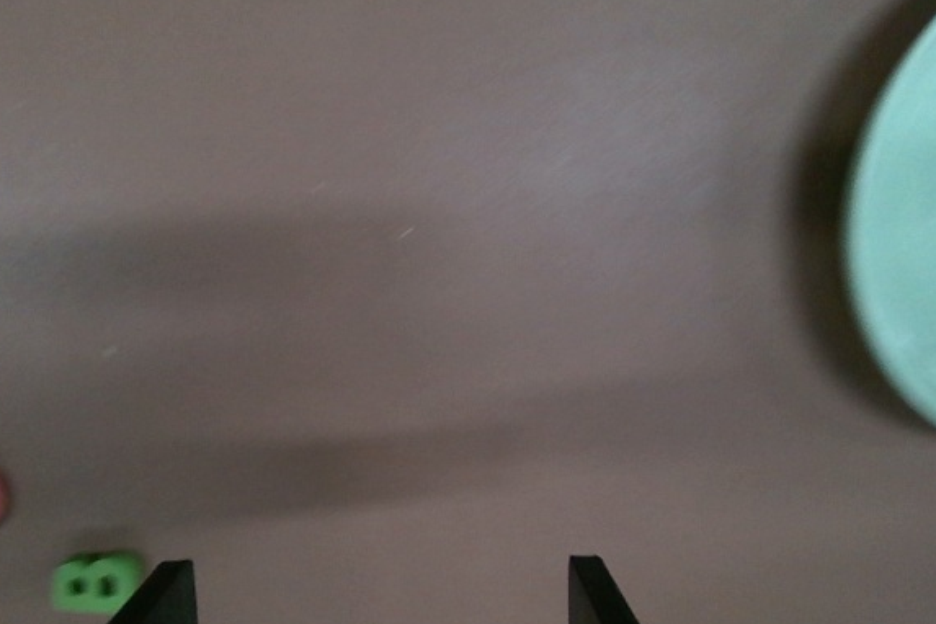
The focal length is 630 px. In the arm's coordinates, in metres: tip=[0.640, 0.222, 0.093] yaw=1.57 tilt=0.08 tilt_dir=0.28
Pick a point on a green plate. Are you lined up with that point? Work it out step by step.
Green plate: pixel (894, 229)
Where the gripper would land: (389, 441)
Gap right in the picture: about 0.194 m
Gap up in the picture: about 0.084 m
Picture right, in the arm's axes = (cos(yaw), sin(yaw)) = (cos(1.57), sin(1.57)) = (0.001, 1.000)
Picture up, in the arm's axes = (-sin(yaw), cos(yaw)) = (-1.000, 0.001)
Move = gap right * picture right + gap up * picture up = 0.194 * (0.001, 1.000) + 0.084 * (-1.000, 0.001) = (-0.084, 0.194) m
Goal = tip + move = (0.640, 0.222) + (-0.084, 0.194) = (0.556, 0.416) m
Distance to move = sqrt((-0.084)^2 + 0.194^2) = 0.211 m
Lined up (within 0.02 m)? 0.211 >= 0.02, so no
